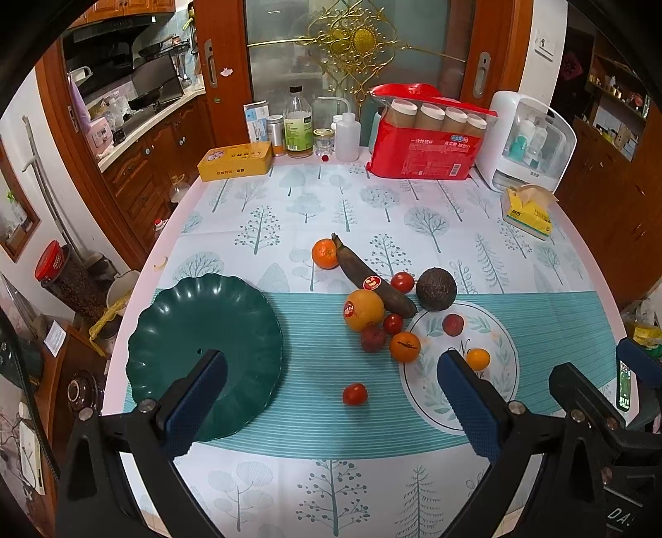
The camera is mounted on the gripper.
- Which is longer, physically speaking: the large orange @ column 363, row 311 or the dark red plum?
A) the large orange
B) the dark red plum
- A) the large orange
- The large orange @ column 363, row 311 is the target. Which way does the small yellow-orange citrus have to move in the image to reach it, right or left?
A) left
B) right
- A) left
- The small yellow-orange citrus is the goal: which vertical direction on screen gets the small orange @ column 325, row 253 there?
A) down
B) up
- A) down
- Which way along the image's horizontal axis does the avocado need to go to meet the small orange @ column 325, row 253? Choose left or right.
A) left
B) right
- A) left
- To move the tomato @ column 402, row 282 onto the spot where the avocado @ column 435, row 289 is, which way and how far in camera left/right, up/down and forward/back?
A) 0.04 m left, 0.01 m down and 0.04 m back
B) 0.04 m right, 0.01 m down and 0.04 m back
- B) 0.04 m right, 0.01 m down and 0.04 m back
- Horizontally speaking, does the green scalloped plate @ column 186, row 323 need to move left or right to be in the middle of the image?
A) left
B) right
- B) right
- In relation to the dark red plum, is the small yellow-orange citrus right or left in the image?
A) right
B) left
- A) right
